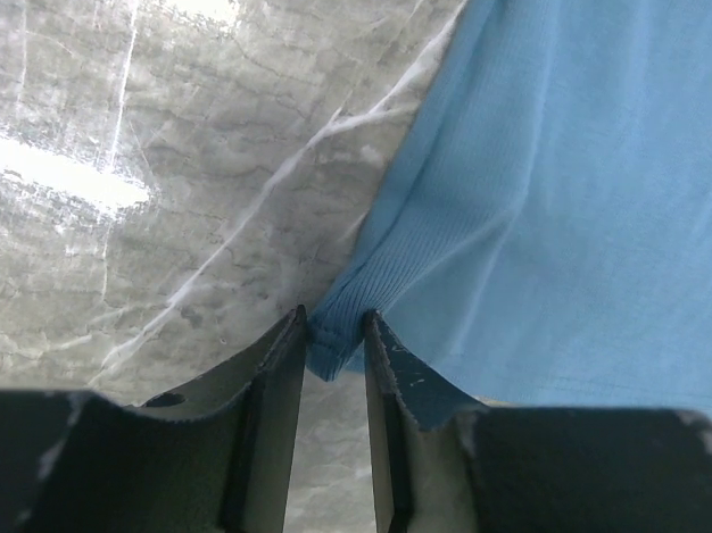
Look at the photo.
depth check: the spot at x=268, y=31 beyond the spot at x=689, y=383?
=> no
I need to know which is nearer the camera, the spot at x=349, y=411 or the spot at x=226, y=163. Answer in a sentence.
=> Of the spot at x=226, y=163 and the spot at x=349, y=411, the one nearer the lens is the spot at x=226, y=163.
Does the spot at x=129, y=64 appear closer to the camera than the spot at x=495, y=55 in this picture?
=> yes
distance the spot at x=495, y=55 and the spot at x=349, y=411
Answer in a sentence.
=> From the spot at x=495, y=55 to the spot at x=349, y=411 it is 14.1 cm.
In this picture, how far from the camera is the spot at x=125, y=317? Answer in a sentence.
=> In this image, the depth of the spot at x=125, y=317 is roughly 14.0 cm.
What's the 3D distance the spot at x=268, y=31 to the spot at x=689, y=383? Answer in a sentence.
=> Measured point to point, the spot at x=268, y=31 and the spot at x=689, y=383 are 25.1 cm apart.
